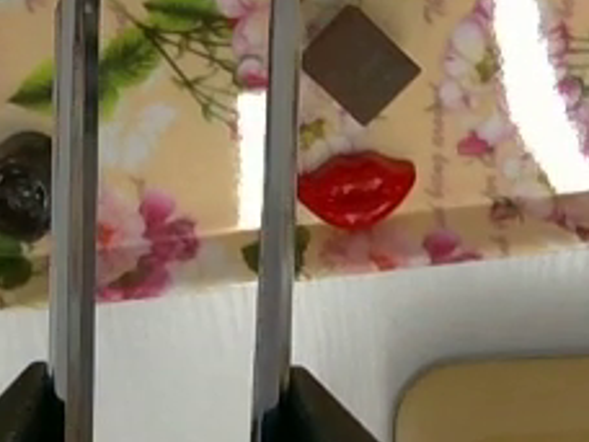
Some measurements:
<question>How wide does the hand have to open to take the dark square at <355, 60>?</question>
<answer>2.4 cm</answer>
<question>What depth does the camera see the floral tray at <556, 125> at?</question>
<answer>27.3 cm</answer>
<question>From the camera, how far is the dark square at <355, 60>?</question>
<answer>24.8 cm</answer>
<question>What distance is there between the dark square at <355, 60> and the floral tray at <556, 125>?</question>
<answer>6.5 cm</answer>
